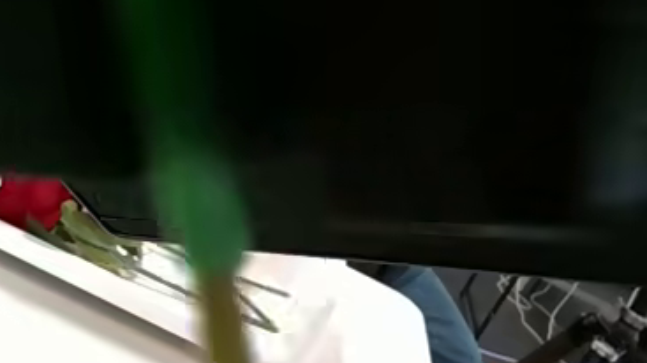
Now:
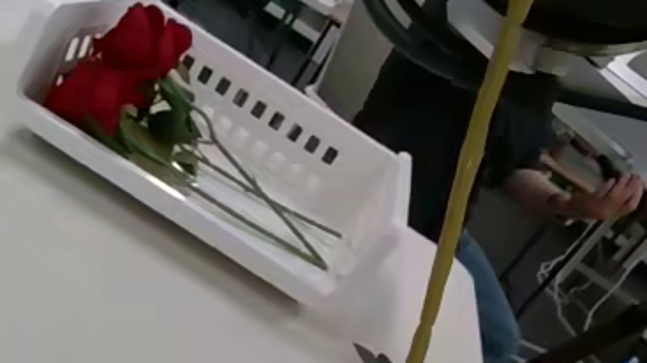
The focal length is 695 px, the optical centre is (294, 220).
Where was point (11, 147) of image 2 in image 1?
out of view
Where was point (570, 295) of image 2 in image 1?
[531, 300]
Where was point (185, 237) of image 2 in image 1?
[135, 320]
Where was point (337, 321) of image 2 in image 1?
out of view
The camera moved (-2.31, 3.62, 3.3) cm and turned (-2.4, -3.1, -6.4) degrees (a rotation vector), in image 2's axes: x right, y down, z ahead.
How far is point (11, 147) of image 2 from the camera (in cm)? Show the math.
Match in image 1: out of view, so can't triangulate
Depth ≈ 59.4 cm
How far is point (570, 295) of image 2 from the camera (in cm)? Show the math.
Match in image 1: (531, 300)
Lens distortion: small
Corrected for the turn = (531, 300) rotated by (2.4, 3.1, 6.4) degrees = (563, 300)
Parallax in x = 563 - 570 = -7 px, too small to triangulate
Depth ≈ 395.2 cm
